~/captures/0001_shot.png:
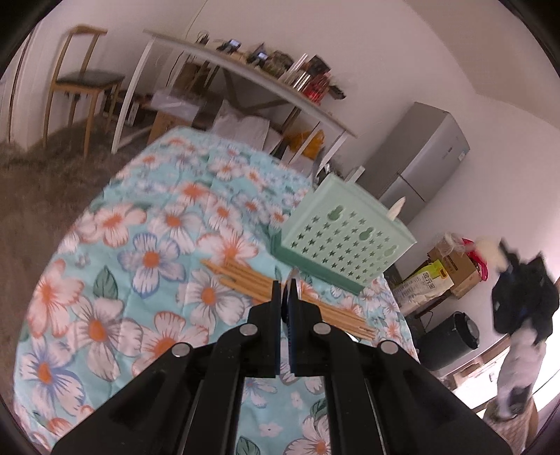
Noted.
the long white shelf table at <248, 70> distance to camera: 28 in
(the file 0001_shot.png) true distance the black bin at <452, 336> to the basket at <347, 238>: 58 in
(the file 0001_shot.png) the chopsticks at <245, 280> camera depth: 9 in
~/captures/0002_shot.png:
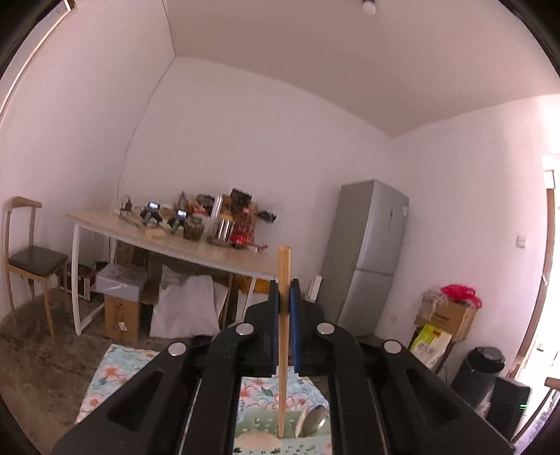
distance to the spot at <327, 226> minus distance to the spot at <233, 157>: 14 in
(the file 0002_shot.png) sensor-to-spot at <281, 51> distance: 67 in
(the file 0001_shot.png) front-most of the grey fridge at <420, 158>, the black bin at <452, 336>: The black bin
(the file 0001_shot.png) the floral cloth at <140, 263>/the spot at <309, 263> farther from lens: The spot at <309, 263>
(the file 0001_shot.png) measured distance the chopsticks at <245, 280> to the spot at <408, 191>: 84 in
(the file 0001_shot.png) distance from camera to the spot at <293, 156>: 67 in
